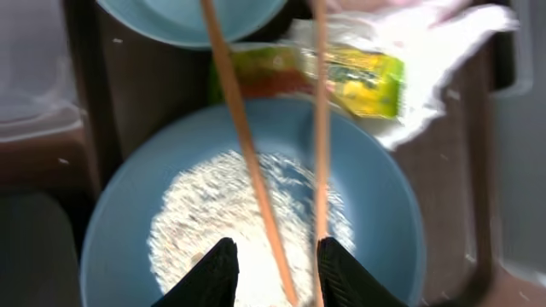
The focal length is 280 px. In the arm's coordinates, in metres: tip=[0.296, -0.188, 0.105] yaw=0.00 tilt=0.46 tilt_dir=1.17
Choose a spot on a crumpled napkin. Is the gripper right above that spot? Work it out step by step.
Crumpled napkin: pixel (435, 51)
Going straight down, the gripper lands at: (244, 195)
Offset right in the picture ~ 0.122 m
Offset up in the picture ~ 0.100 m
Picture right, in the arm's axes = (cos(yaw), sin(yaw)) = (cos(0.00), sin(0.00)) = (1.000, 0.000)
Picture up, in the arm's axes = (-sin(yaw), cos(yaw)) = (0.000, 1.000)
Move = offset right * picture right + offset up * picture up = 0.122 * (1.000, 0.000) + 0.100 * (0.000, 1.000) = (0.122, 0.100) m
Goal = tip + move = (0.296, -0.188) + (0.122, 0.100) = (0.418, -0.088) m
Distance to move = sqrt(0.122**2 + 0.100**2) = 0.158 m
Lined up (within 0.02 m)? 0.158 >= 0.02, so no
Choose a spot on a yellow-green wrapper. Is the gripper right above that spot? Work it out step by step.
Yellow-green wrapper: pixel (358, 77)
Going straight down, the gripper lands at: (244, 195)
Offset right in the picture ~ 0.077 m
Offset up in the picture ~ 0.084 m
Picture right, in the arm's axes = (cos(yaw), sin(yaw)) = (cos(0.00), sin(0.00)) = (1.000, 0.000)
Picture up, in the arm's axes = (-sin(yaw), cos(yaw)) = (0.000, 1.000)
Move = offset right * picture right + offset up * picture up = 0.077 * (1.000, 0.000) + 0.084 * (0.000, 1.000) = (0.077, 0.084) m
Goal = tip + move = (0.296, -0.188) + (0.077, 0.084) = (0.373, -0.104) m
Distance to move = sqrt(0.077**2 + 0.084**2) = 0.114 m
Lined up (within 0.02 m)? 0.114 >= 0.02, so no
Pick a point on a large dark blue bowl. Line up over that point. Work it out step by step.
Large dark blue bowl: pixel (112, 247)
Going straight down, the gripper lands at: (244, 195)
Offset right in the picture ~ -0.079 m
Offset up in the picture ~ -0.025 m
Picture right, in the arm's axes = (cos(yaw), sin(yaw)) = (cos(0.00), sin(0.00)) = (1.000, 0.000)
Picture up, in the arm's axes = (-sin(yaw), cos(yaw)) = (0.000, 1.000)
Move = offset right * picture right + offset up * picture up = -0.079 * (1.000, 0.000) + (-0.025) * (0.000, 1.000) = (-0.079, -0.025) m
Goal = tip + move = (0.296, -0.188) + (-0.079, -0.025) = (0.217, -0.213) m
Distance to move = sqrt((-0.079)**2 + (-0.025)**2) = 0.083 m
Lined up already (within 0.02 m)? 0.083 >= 0.02, so no
